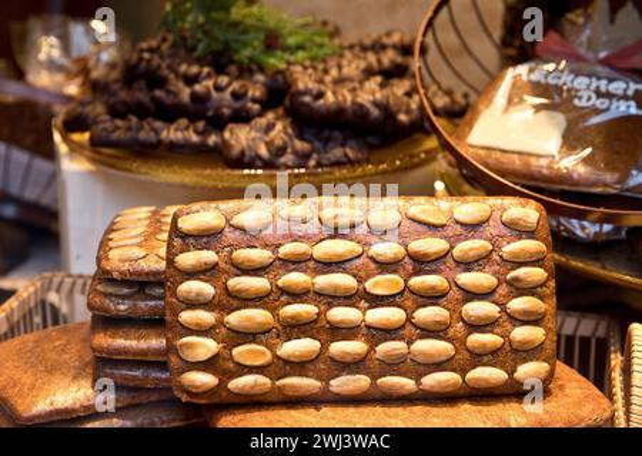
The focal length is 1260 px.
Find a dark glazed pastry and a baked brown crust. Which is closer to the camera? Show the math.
Dark glazed pastry: at (291, 144), depth ≈ 82.1 cm
Baked brown crust: at (450, 413), depth ≈ 59.3 cm
Comparison: 59.3 < 82.1
Closer to the camera: baked brown crust
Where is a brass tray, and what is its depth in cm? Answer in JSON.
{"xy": [240, 178], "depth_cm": 80.9}
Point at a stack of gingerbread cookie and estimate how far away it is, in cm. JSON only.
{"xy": [131, 299], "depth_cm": 63.4}
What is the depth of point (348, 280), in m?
0.594
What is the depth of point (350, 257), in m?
0.595
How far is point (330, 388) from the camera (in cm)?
59.6
